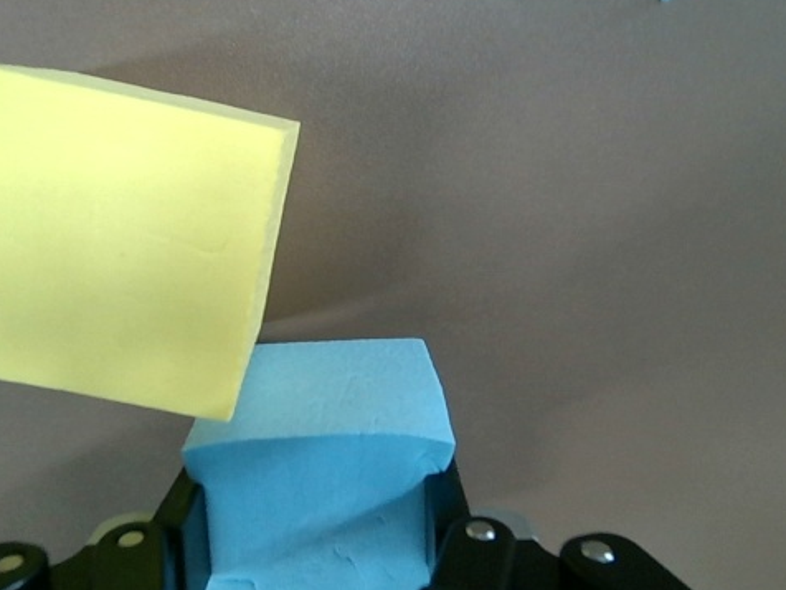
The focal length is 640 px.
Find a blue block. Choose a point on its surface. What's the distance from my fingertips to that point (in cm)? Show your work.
Where the fingertips would meet: pixel (321, 475), depth ~ 16.4 cm
Blue block: pixel (321, 541), depth ~ 13.3 cm
Forward = object depth - fingertip depth = 13.3 - 16.4 = -3.1 cm
Right of the fingertips ~ 0.2 cm
Down from the fingertips ~ 0.3 cm
Total distance = sqrt(forward**2 + right**2 + down**2) = sqrt((-3.1)**2 + 0.2**2 + 0.3**2) = 3.1 cm
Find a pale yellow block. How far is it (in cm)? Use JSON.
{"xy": [108, 210], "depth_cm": 11.9}
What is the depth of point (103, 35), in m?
0.167
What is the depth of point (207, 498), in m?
0.137
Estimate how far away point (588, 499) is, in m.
0.203
